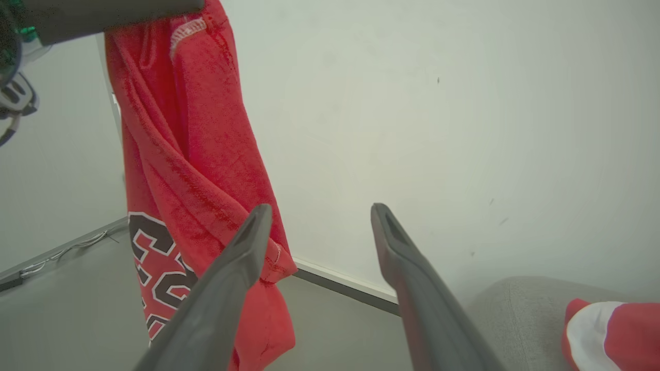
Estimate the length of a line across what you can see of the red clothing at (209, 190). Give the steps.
Real size ≈ 9.3 cm
Edges: (128, 207), (267, 178)
Size in the image = √((267 − 128)² + (207 − 178)²) = 142 px
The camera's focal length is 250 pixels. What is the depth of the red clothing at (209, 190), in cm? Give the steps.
Depth = focal length × real size ÷ size in the image = 250 × 9.3 ÷ 142 = 16.4 cm
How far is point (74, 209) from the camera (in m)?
0.74
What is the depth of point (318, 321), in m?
0.66
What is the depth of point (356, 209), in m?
0.61
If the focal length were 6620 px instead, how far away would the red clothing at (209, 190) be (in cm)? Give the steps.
Depth = focal length × real size ÷ size in the image = 6620 × 9.3 ÷ 142 = 433.6 cm
